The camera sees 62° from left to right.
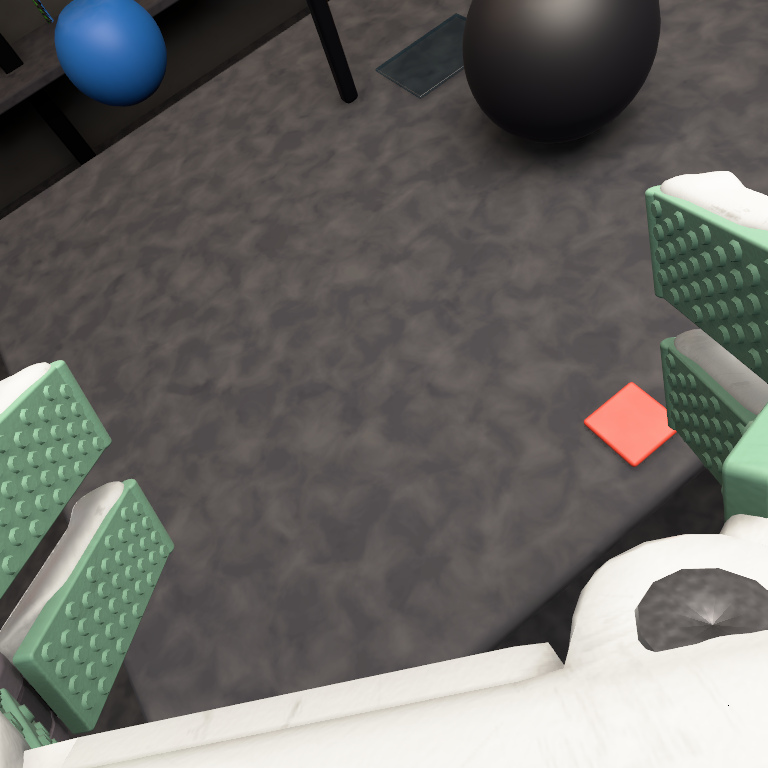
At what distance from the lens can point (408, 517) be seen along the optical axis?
2.184 feet

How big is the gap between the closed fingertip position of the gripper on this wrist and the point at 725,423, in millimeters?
63

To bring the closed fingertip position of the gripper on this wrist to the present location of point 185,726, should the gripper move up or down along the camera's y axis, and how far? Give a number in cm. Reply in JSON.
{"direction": "down", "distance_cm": 2.3}

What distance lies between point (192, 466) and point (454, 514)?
32.6cm

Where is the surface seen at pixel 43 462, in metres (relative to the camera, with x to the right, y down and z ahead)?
(-0.060, 0.014, 0.112)

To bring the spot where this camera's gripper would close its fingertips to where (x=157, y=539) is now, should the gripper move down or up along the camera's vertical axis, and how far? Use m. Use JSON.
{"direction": "down", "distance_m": 0.033}

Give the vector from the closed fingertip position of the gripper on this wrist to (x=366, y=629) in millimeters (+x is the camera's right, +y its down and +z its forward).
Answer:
(-15, 237, 490)

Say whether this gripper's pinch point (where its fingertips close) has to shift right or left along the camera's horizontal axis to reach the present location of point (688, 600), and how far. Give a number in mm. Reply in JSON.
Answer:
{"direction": "right", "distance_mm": 20}

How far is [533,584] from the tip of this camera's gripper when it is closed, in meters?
0.527

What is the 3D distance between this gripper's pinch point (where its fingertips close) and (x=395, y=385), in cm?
62.4

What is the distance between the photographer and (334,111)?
1057 millimetres

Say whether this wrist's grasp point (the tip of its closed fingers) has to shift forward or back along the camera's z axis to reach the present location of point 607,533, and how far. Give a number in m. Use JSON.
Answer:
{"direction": "forward", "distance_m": 0.479}

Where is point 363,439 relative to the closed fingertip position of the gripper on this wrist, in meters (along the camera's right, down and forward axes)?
(-0.022, 0.062, 0.598)

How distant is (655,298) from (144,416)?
64.3 centimetres

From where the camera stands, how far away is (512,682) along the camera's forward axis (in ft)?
0.133

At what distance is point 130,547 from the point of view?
0.427 feet

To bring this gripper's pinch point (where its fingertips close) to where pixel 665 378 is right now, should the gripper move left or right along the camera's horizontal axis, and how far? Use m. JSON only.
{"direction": "right", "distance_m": 0.057}

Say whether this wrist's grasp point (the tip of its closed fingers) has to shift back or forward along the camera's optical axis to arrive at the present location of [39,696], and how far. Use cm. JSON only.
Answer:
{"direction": "back", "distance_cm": 2.4}

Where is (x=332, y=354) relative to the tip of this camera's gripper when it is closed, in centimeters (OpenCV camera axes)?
(-6.3, -3.9, 67.1)

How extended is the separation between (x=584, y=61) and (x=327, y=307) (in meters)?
0.417
